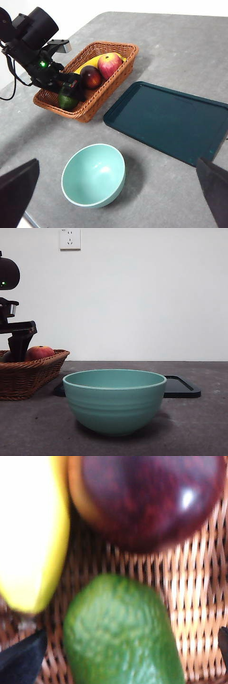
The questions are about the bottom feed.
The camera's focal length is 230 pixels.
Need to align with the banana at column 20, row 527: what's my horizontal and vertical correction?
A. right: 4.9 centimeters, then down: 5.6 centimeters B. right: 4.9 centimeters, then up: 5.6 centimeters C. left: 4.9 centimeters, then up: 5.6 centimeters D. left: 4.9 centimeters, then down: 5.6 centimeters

C

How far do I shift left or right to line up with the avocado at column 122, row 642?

left: 0.6 centimeters

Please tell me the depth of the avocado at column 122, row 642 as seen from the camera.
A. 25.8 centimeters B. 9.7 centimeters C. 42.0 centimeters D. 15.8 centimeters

B

